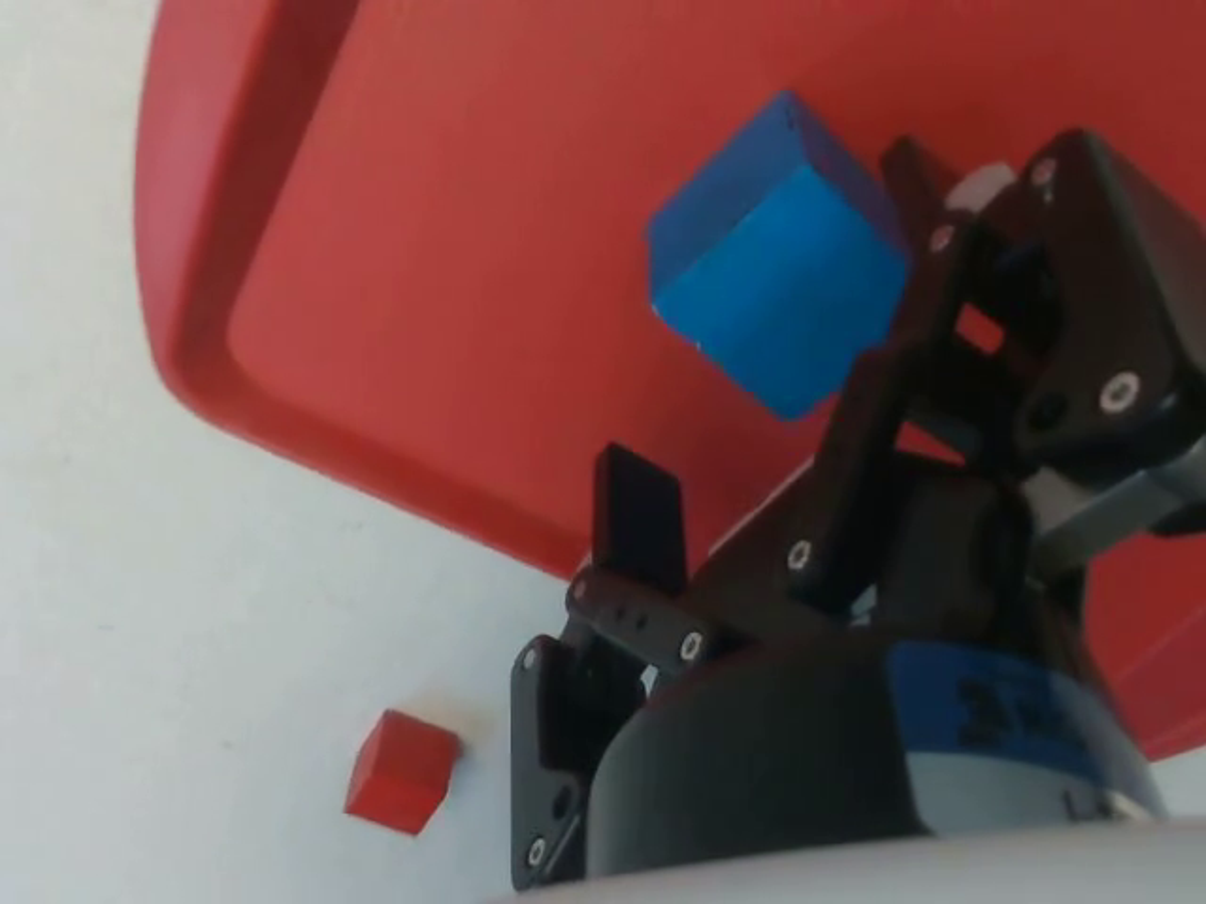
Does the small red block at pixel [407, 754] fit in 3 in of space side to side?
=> Yes
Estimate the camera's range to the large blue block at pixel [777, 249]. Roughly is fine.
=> 10 in
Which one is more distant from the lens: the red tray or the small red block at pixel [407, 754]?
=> The small red block
